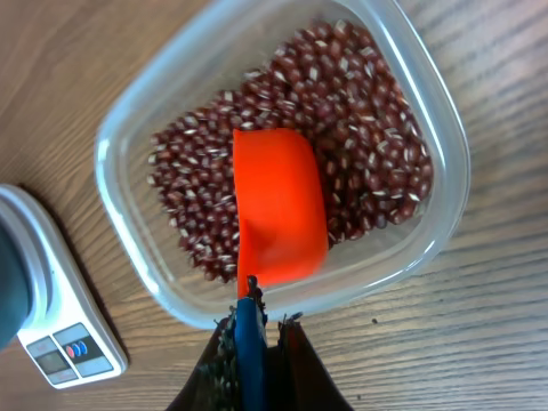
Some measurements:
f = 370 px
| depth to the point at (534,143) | 15.5 cm |
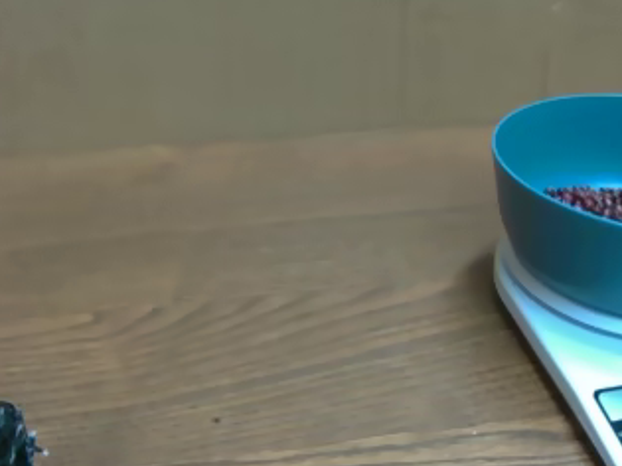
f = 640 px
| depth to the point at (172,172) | 55.2 cm |
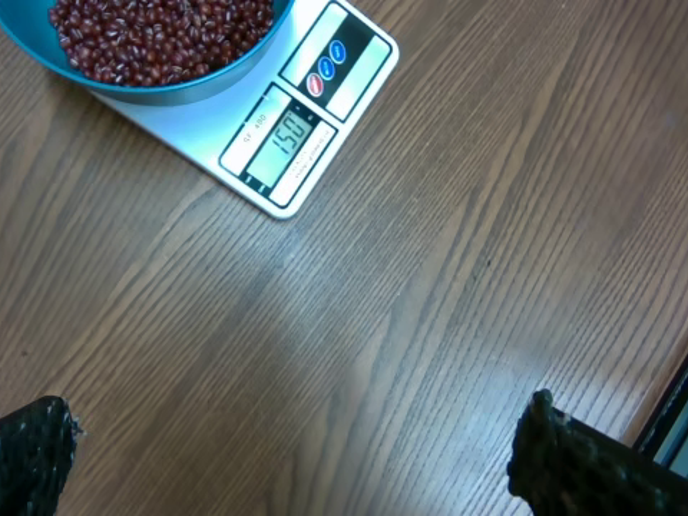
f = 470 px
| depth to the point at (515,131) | 36.2 cm |
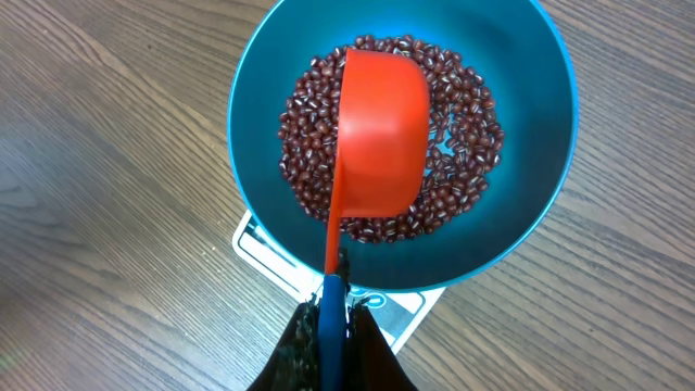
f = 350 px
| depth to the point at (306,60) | 21.9 cm |
